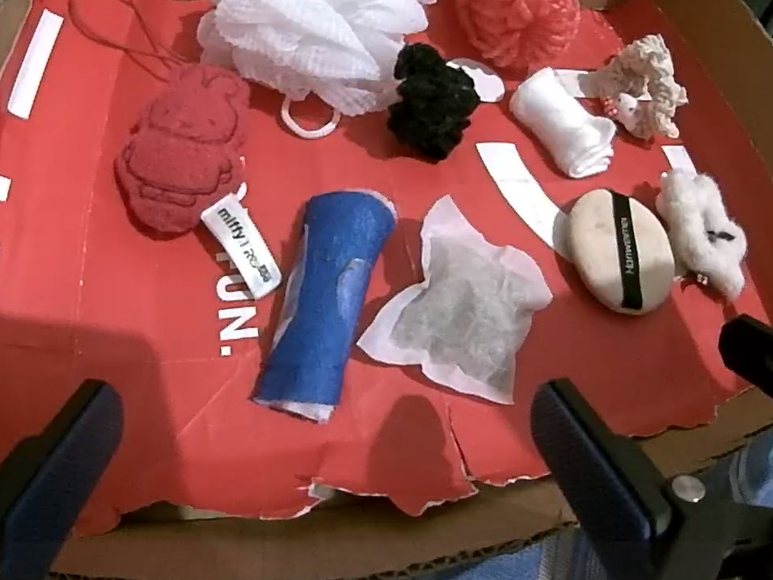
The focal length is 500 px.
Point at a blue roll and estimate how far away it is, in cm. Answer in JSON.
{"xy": [329, 304], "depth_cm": 14.9}
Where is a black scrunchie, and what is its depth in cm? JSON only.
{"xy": [430, 110], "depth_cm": 17.2}
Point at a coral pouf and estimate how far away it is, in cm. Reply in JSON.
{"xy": [519, 9], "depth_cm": 19.1}
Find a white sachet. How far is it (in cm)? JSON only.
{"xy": [462, 320], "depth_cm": 14.8}
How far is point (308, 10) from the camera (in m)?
0.170
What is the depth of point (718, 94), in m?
0.209
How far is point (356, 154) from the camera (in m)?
0.197
